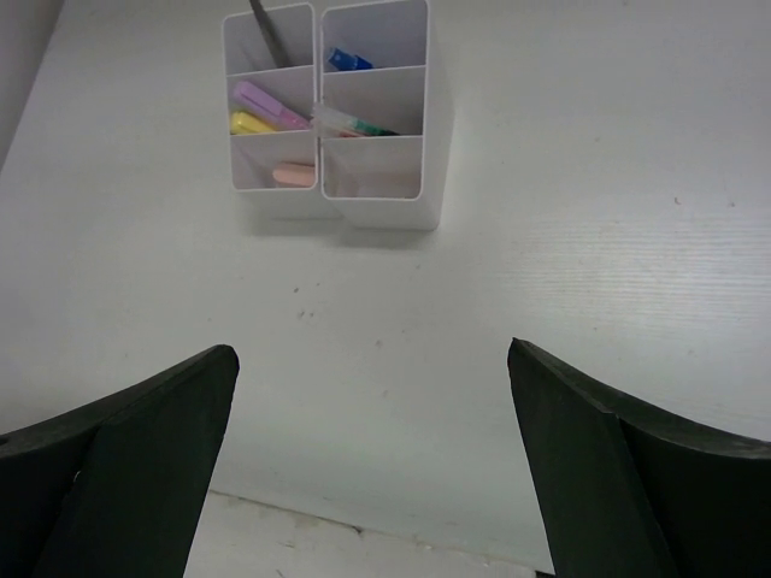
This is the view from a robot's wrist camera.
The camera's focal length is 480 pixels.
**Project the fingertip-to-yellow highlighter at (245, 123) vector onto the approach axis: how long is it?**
Roughly 32.8 cm

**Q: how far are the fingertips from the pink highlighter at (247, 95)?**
Roughly 36.6 cm

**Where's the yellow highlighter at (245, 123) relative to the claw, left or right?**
Left

